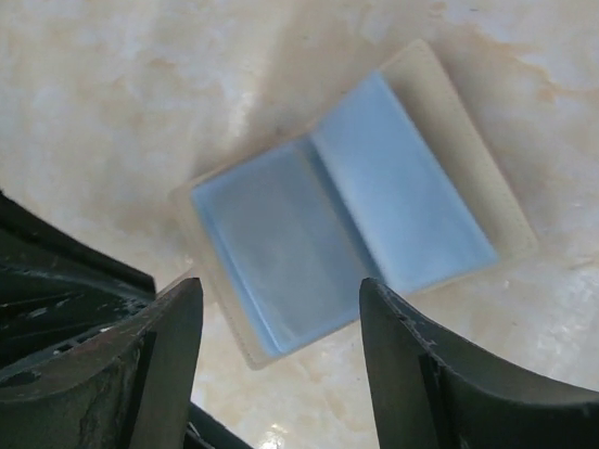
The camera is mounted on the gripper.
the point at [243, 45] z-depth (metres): 0.260
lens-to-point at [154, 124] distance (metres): 0.286
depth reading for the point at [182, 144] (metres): 0.280
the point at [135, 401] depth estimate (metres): 0.083
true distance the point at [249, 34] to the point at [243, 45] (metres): 0.007
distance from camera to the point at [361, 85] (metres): 0.215
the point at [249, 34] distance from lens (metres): 0.258
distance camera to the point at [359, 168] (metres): 0.229
